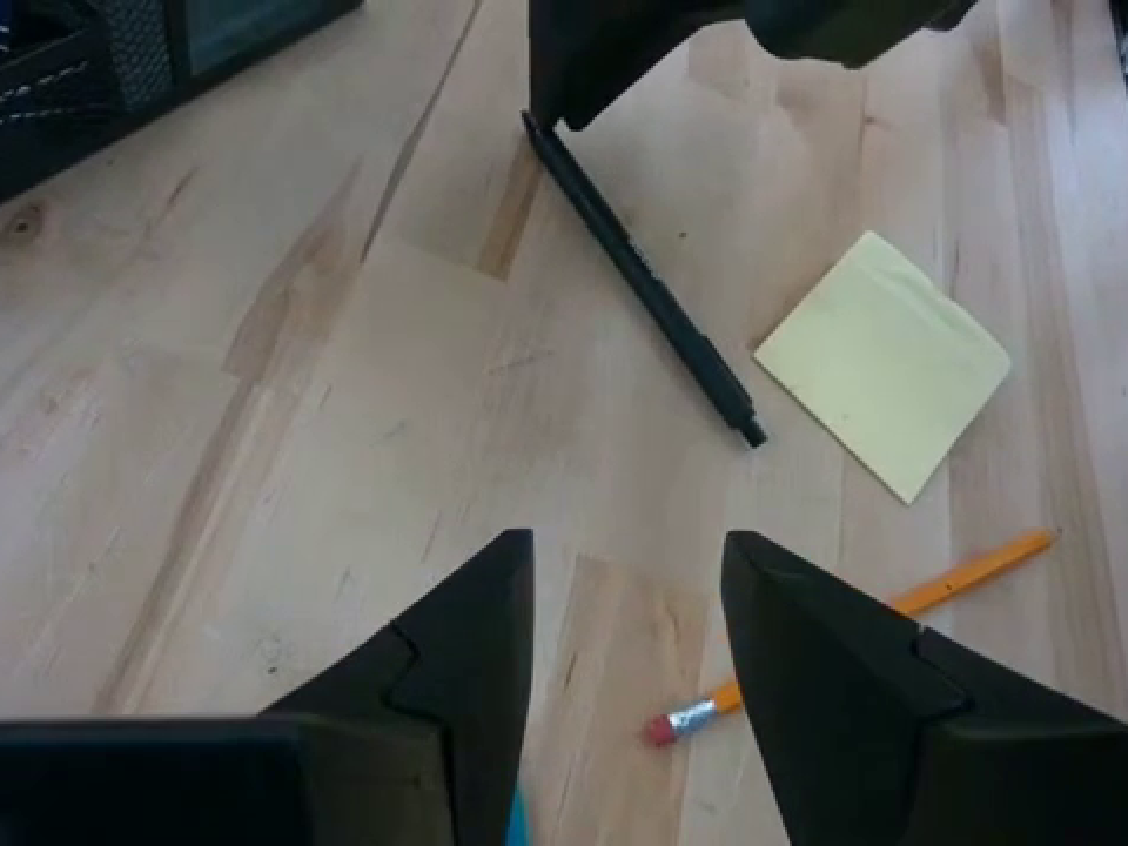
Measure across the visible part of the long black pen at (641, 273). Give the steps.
Real span ≈ 14.5 cm
Edge pixels: (527, 113), (761, 442)
Span in the image = √((761 − 527)² + (442 − 113)²) = 404 px
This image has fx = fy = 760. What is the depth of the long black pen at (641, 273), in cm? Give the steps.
Depth = focal length × real span / span in the image = 760 × 14.5 / 404 = 27.3 cm
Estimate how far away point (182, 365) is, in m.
0.20
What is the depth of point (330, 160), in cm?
24.4
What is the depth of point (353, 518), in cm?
20.3
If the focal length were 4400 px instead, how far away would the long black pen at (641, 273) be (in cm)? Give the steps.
Depth = focal length × real span / span in the image = 4400 × 14.5 / 404 = 157.9 cm
